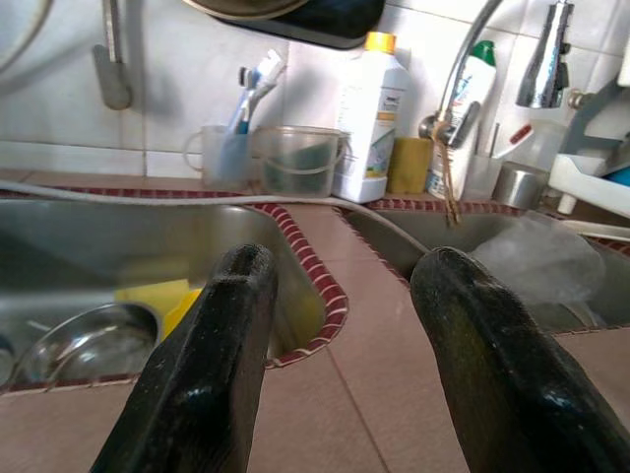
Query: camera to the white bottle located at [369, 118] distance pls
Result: 0.519m.
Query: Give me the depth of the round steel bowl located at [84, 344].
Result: 0.442m.
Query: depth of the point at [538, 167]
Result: 0.678m.
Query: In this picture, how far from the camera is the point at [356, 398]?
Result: 0.217m.
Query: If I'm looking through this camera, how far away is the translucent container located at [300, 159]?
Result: 0.493m.
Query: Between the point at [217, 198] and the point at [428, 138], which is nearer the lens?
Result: The point at [217, 198].
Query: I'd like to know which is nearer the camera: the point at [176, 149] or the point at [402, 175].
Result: The point at [176, 149].
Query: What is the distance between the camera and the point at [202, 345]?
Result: 0.062m.
